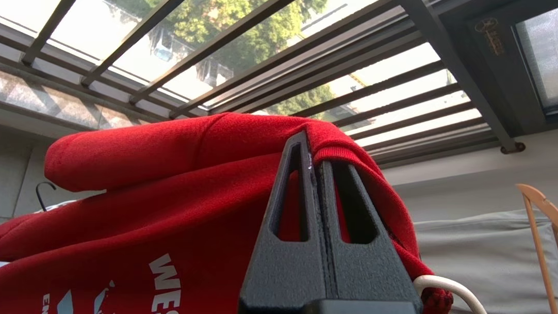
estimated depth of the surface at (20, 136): 111.5 cm
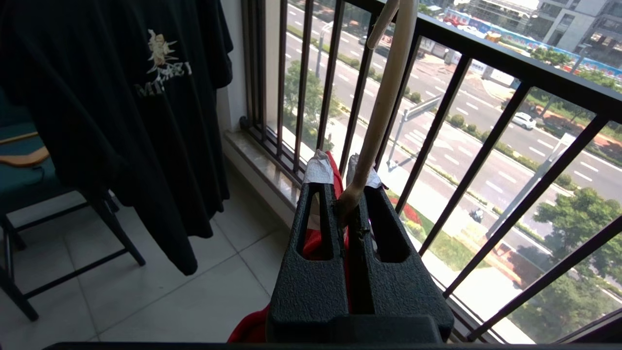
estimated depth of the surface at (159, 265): 125.3 cm
